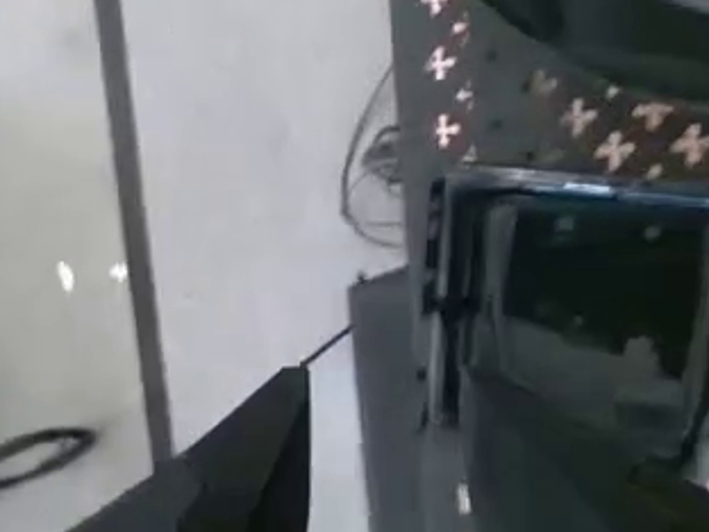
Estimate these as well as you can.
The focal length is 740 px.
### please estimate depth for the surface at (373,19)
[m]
1.198 m.

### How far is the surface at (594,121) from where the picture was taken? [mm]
166 mm.

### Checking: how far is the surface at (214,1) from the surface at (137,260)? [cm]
54.1 cm.

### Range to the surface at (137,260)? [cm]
151.7 cm.

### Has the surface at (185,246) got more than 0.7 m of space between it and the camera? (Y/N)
Y.

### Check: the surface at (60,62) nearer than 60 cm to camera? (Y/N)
N.

